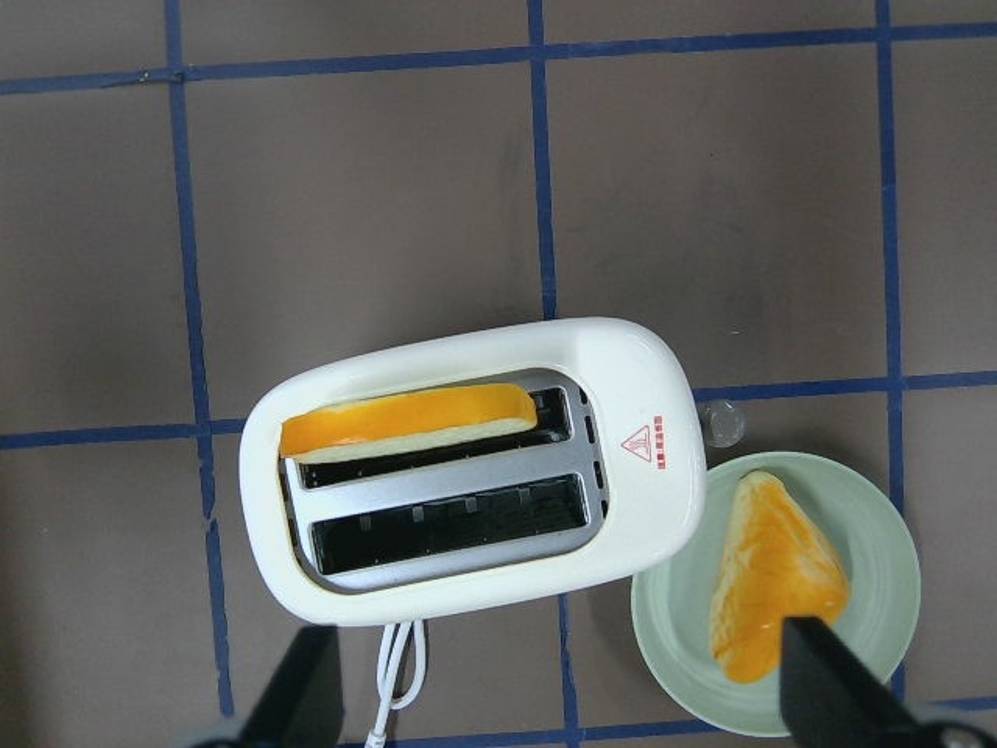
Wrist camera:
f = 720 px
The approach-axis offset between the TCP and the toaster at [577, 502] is 0.189 m.
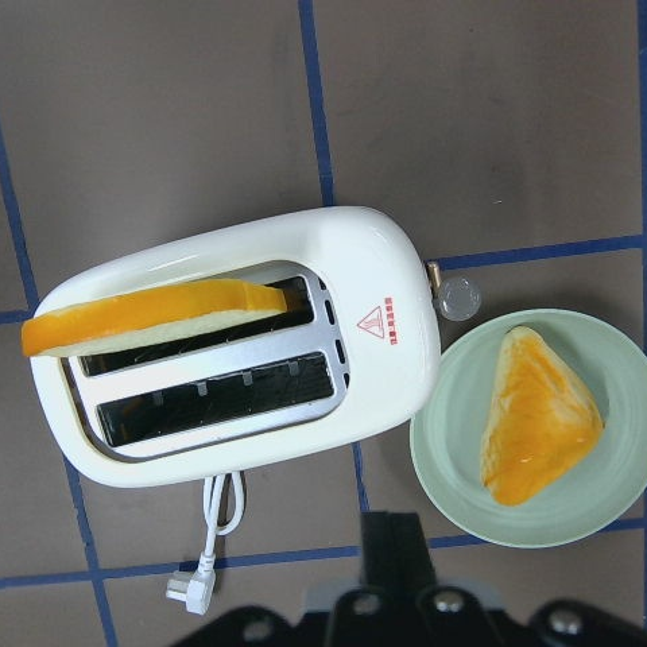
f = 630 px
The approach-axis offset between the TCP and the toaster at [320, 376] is 0.195 m.
